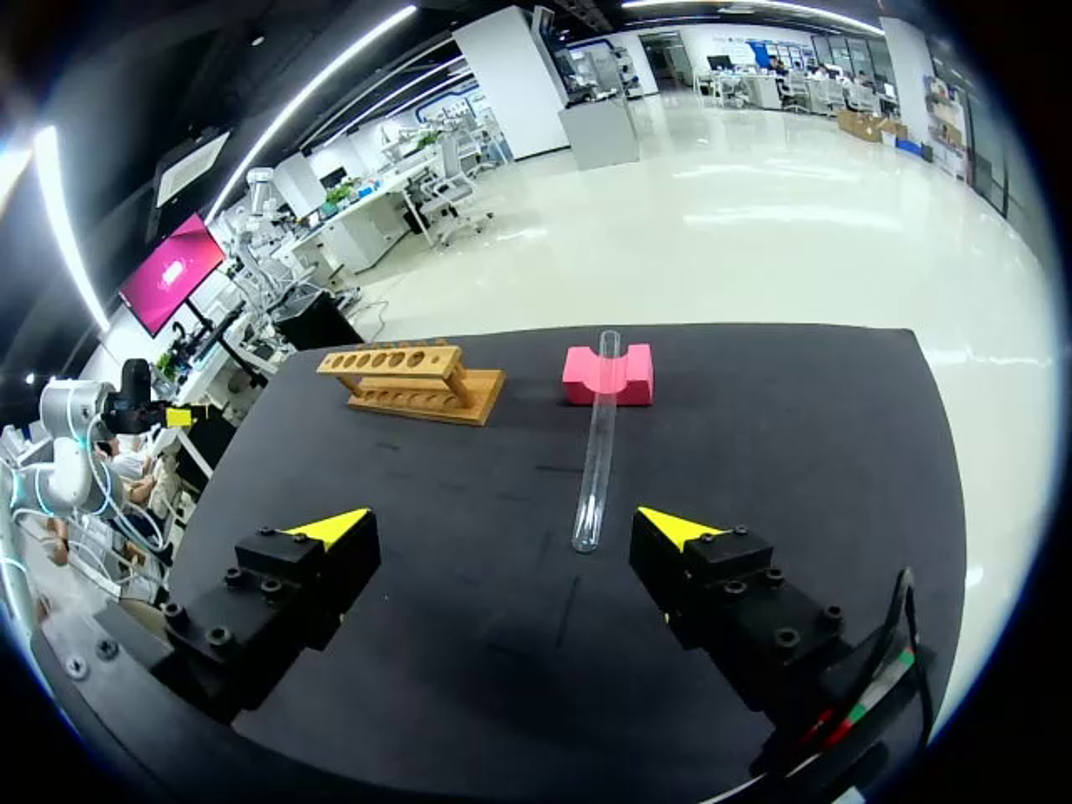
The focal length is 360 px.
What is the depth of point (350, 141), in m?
4.912
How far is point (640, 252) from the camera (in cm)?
187.5
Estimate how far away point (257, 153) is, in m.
3.285
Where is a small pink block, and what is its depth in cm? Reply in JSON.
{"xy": [630, 377], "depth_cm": 29.3}
